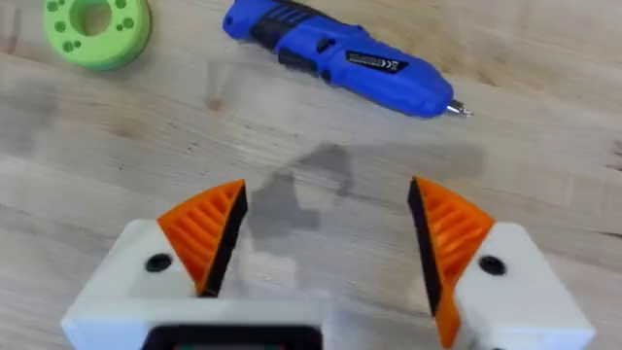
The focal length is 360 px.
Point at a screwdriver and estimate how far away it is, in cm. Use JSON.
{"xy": [334, 58], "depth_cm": 29.3}
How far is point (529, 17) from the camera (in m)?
0.33
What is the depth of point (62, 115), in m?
0.33
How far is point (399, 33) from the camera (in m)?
0.33
